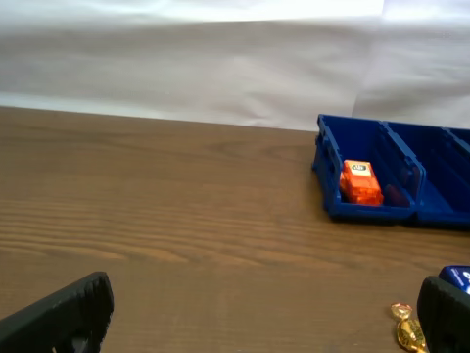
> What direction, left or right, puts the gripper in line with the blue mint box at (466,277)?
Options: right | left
right
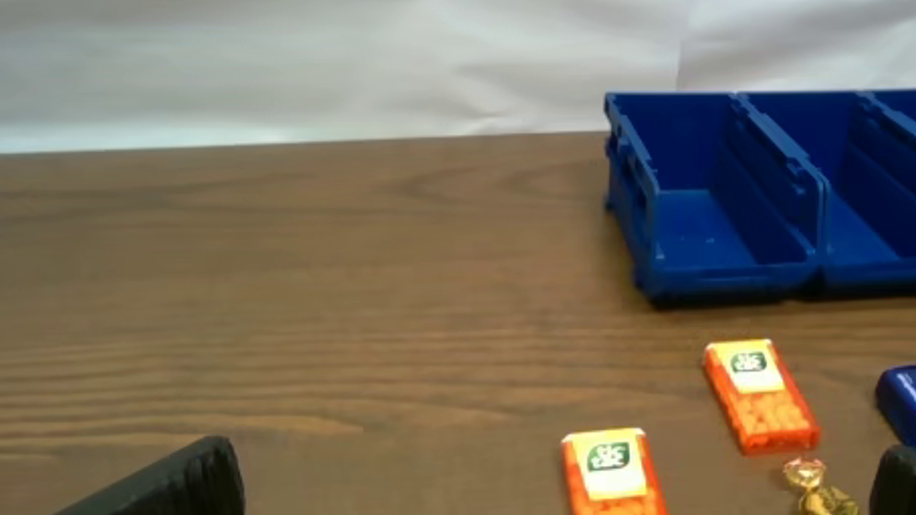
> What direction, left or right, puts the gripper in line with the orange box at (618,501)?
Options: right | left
right
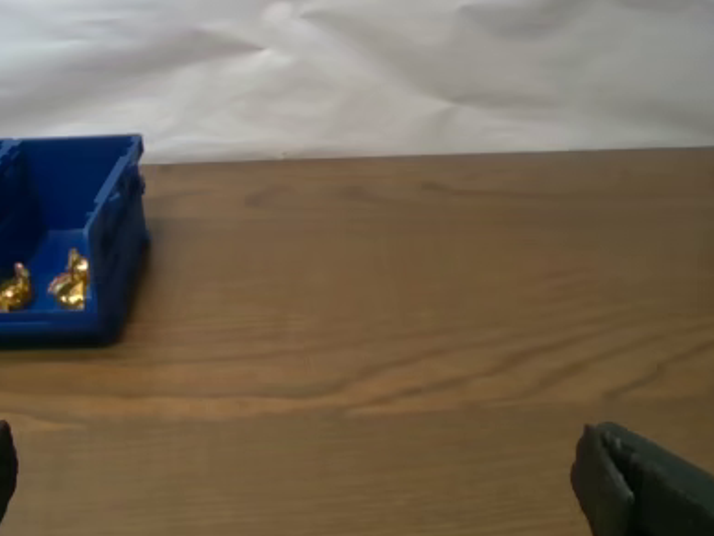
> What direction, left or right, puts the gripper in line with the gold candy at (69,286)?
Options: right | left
left
